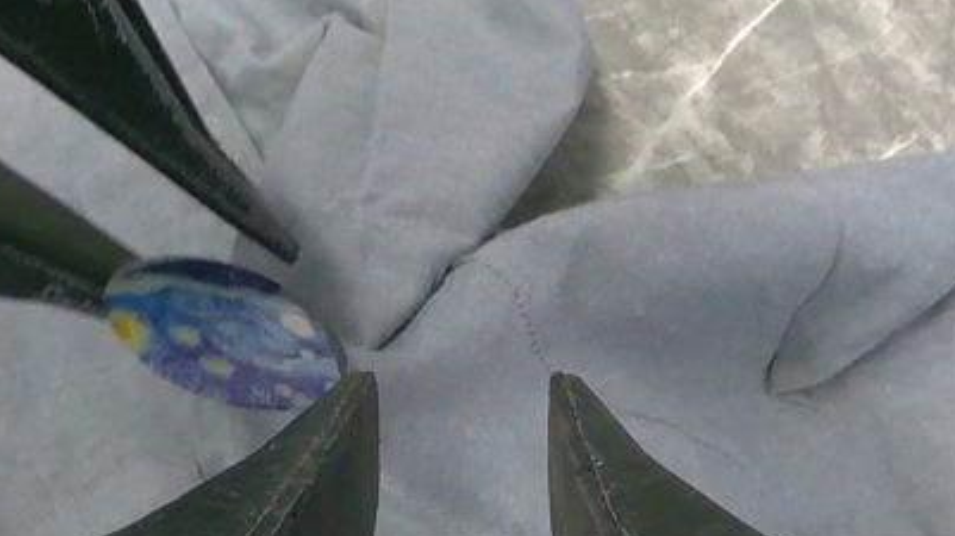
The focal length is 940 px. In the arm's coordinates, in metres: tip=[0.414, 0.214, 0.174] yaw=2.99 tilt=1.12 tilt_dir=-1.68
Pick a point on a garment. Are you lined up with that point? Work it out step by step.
Garment: at (846, 348)
Spot straight below the gripper: (509, 437)
Error right in the image ≈ 0.098 m
Error up in the image ≈ 0.028 m
Image right, in the arm's axes = (cos(yaw), sin(yaw)) = (cos(2.99), sin(2.99)) = (-0.989, 0.151)
Image up, in the arm's axes = (-sin(yaw), cos(yaw)) = (-0.151, -0.989)
Move = error right × image right + error up × image up = 0.098 × (-0.989, 0.151) + 0.028 × (-0.151, -0.989) = (-0.101, -0.013) m
Goal = tip + move = (0.414, 0.214) + (-0.101, -0.013) = (0.313, 0.201) m
Distance to move = √((-0.101)² + (-0.013)²) = 0.102 m
Lined up (within 0.02 m)? 0.102 ≥ 0.02, so no
